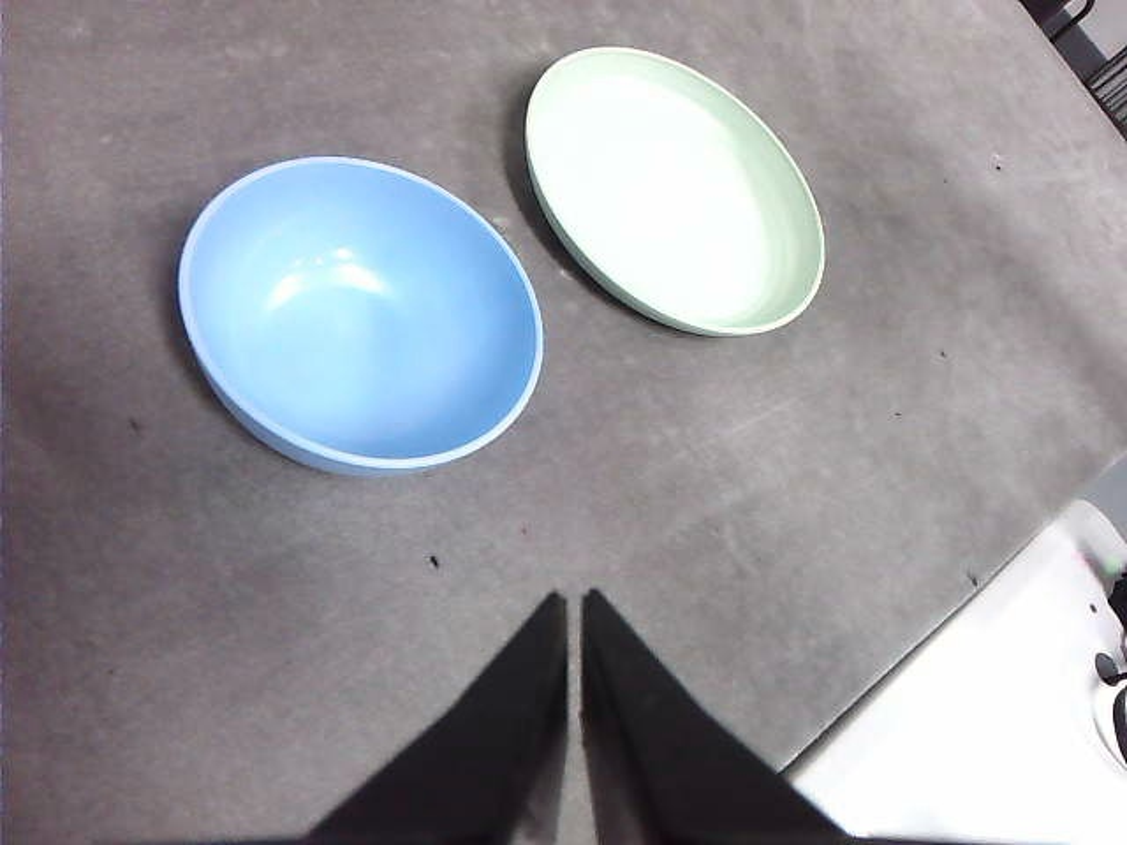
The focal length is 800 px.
(1) Estimate the blue bowl's real width, not how big it looks in the image.
a) 5.4 inches b) 9.3 inches c) 16.0 inches
Solution: a
(2) The green plate and the blue bowl: which one is nearer to the camera?
a) the blue bowl b) the green plate
Solution: a
